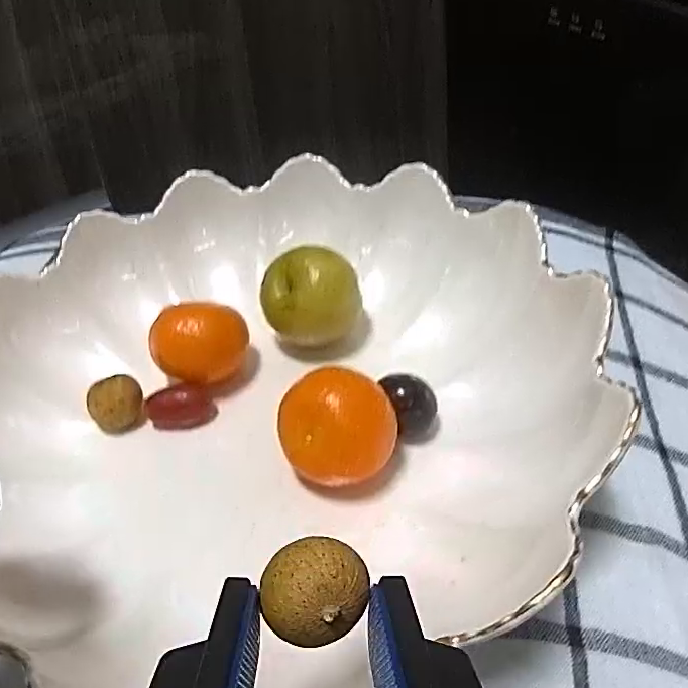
From the image, the width of the green fruit at (312, 291) is estimated at 4.5 cm.
The white scalloped bowl at (110, 551) appears at a camera distance of 23.7 cm.
